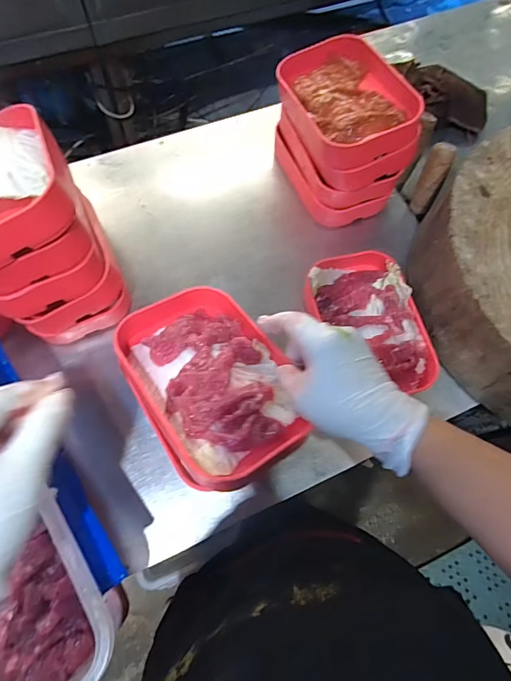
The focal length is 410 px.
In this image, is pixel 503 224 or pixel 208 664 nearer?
pixel 208 664

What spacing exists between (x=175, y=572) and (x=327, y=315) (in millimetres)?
736

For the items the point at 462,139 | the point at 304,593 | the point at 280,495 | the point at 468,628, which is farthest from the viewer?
the point at 462,139

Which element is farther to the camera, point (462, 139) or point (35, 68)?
point (35, 68)

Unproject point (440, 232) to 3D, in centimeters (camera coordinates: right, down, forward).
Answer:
(21.4, -12.4, 47.2)

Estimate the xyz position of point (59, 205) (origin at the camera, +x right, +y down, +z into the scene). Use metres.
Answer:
(-0.171, -0.118, 0.358)

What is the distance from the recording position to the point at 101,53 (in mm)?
1047

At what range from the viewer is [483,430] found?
68.7 centimetres

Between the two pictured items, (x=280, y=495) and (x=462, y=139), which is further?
(x=462, y=139)

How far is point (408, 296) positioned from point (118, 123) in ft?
3.626

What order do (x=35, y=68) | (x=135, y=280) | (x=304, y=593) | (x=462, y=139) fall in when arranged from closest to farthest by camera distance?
(x=304, y=593), (x=135, y=280), (x=462, y=139), (x=35, y=68)

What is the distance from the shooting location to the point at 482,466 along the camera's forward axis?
0.969 ft

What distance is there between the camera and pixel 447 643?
0.678 feet

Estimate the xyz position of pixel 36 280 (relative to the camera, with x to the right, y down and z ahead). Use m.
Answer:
(-0.213, -0.058, 0.398)

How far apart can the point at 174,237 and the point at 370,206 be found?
27.5 centimetres

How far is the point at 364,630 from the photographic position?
0.739ft

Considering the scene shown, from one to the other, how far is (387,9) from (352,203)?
2.091 metres

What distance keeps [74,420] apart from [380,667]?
17.16 inches

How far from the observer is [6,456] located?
0.765 feet

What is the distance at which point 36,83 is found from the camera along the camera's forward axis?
3.487 feet

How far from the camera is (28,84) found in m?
1.058

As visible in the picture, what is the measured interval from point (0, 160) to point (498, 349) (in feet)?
1.691

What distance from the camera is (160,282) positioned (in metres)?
0.539
